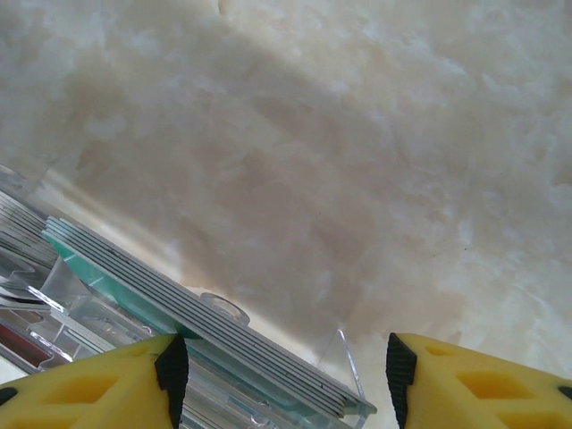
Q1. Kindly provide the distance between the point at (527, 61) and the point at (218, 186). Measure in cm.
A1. Close to 18.8 centimeters.

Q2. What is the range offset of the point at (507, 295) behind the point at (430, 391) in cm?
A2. Something like 11.8 centimeters.

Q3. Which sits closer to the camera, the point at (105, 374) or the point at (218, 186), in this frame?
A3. The point at (105, 374) is nearer the lens.

